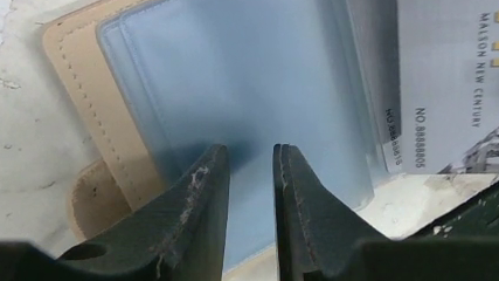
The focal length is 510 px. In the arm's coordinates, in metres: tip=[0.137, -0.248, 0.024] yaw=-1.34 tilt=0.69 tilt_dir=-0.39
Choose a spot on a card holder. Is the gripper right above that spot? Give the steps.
Card holder: at (241, 62)
Where the gripper would land: (240, 142)
Error right in the picture ~ 0.001 m
Error up in the picture ~ 0.026 m
Picture right, in the arm's axes = (cos(yaw), sin(yaw)) = (cos(-1.34), sin(-1.34)) = (0.229, -0.973)
Picture up, in the arm's axes = (-sin(yaw), cos(yaw)) = (0.973, 0.229)
Move = error right * picture right + error up * picture up = 0.001 * (0.229, -0.973) + 0.026 * (0.973, 0.229) = (0.026, 0.005) m
Target = tip + move = (0.137, -0.248) + (0.026, 0.005) = (0.163, -0.243) m
Distance to move = sqrt(0.026**2 + 0.005**2) = 0.026 m
Lined up (within 0.02 m)? 0.026 >= 0.02, so no
